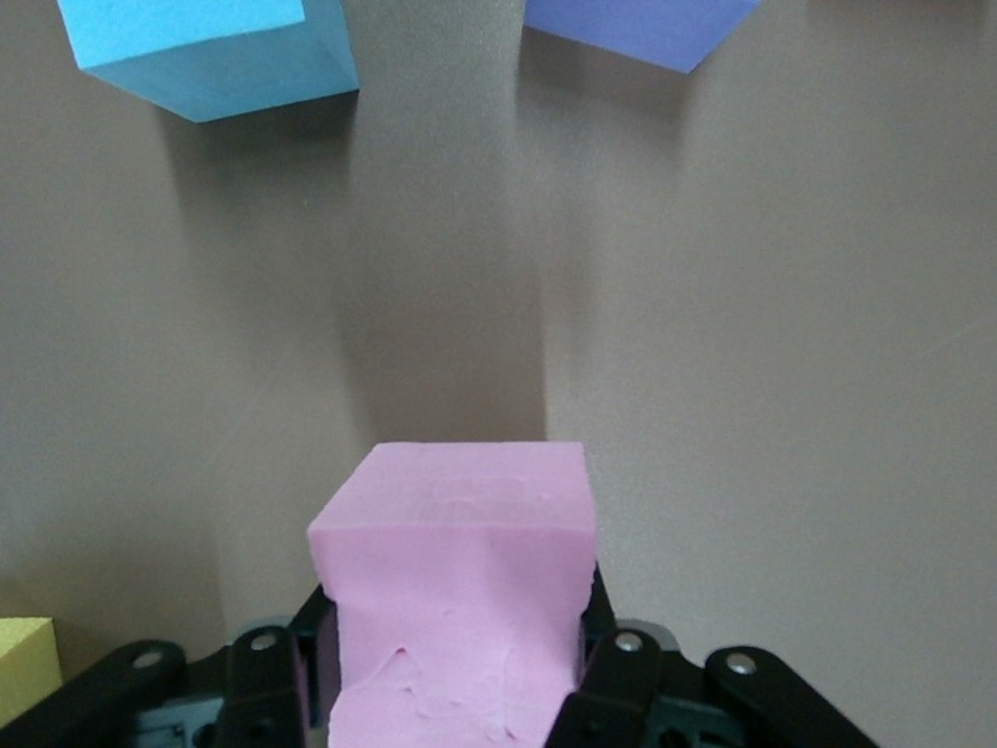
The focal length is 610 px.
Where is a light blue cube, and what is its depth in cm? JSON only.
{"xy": [206, 58], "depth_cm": 16.1}
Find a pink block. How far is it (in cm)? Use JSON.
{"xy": [455, 549], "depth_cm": 12.4}
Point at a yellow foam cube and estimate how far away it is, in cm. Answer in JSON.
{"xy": [28, 661], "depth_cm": 23.8}
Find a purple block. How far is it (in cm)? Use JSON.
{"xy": [673, 35], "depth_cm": 18.3}
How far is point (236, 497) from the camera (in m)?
0.239
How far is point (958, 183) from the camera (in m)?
0.216
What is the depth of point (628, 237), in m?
0.220
